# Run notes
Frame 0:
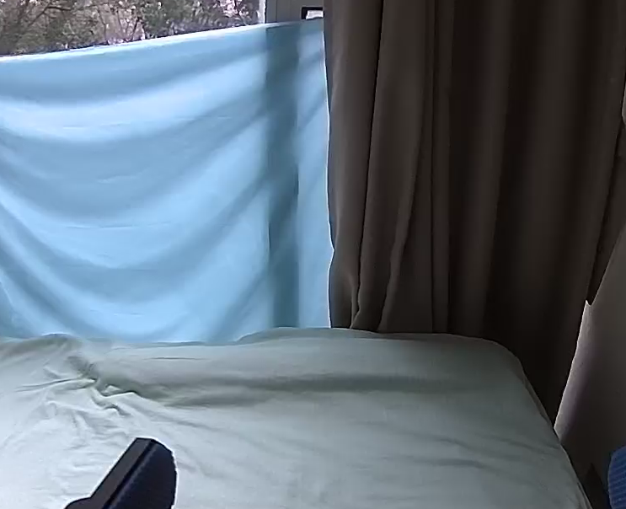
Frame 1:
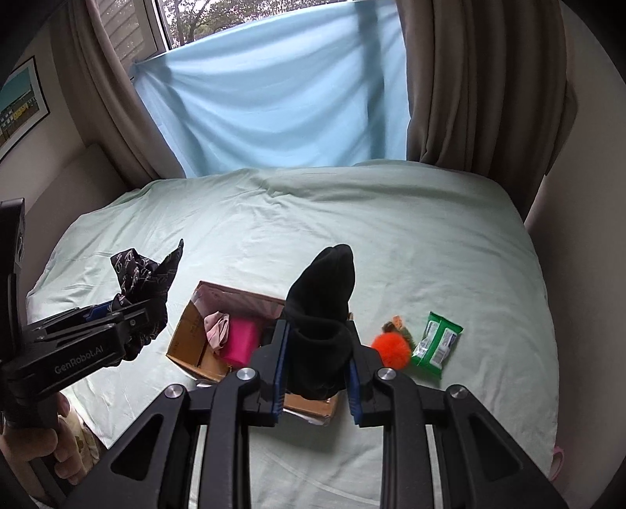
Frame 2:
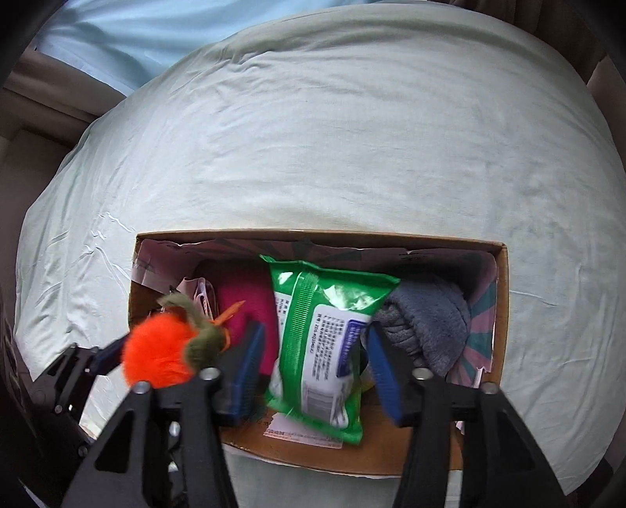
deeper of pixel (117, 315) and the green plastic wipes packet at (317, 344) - pixel (117, 315)
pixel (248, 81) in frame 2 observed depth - 30.7 cm
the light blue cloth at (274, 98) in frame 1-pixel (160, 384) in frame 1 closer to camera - pixel (160, 384) in frame 1
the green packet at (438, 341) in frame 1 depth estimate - 37.1 cm
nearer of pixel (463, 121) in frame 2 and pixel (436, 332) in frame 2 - pixel (436, 332) in frame 2
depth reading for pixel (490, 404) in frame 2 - 5.3 cm
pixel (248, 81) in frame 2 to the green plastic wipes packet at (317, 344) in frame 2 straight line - 42.0 cm
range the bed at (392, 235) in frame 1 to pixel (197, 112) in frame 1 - 103.9 cm
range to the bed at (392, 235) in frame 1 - 56.3 cm
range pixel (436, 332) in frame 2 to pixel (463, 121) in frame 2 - 26.0 cm
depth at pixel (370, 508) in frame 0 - 65.4 cm
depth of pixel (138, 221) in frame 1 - 84.2 cm
